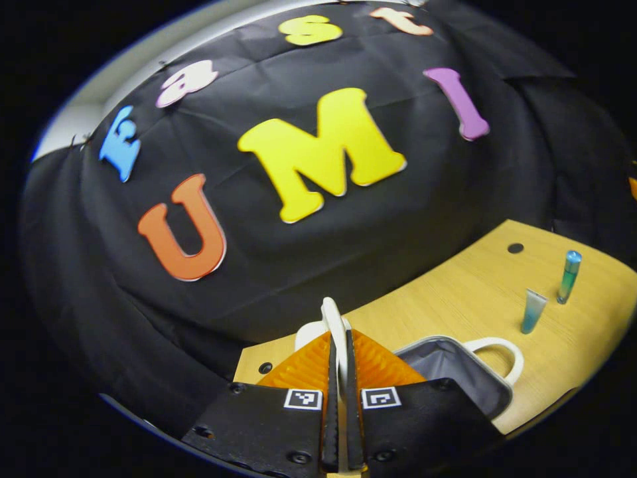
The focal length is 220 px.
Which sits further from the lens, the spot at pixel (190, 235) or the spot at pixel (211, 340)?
spot at pixel (211, 340)

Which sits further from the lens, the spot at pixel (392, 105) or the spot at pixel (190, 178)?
spot at pixel (190, 178)

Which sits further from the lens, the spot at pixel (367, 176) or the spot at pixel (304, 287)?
spot at pixel (304, 287)

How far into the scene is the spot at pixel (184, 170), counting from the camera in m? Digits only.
0.467

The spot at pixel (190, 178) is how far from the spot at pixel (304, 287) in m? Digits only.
0.462

